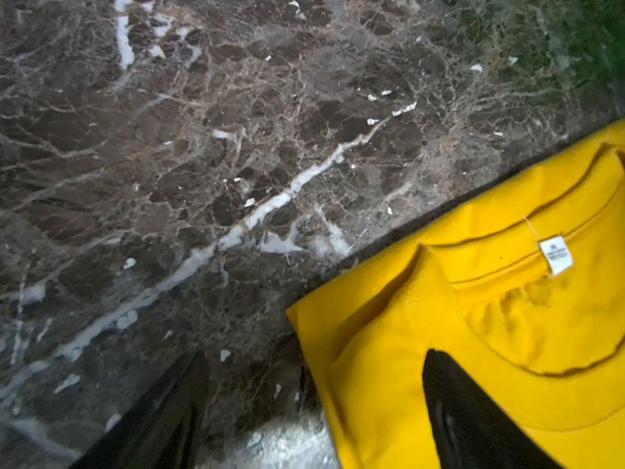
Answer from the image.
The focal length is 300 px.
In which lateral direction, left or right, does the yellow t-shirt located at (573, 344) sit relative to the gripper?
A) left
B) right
B)

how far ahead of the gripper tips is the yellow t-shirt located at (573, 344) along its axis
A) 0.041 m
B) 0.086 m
A)

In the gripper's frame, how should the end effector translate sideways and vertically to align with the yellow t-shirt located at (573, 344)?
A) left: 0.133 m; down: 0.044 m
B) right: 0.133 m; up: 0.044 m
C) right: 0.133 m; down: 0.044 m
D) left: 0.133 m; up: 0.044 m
C)

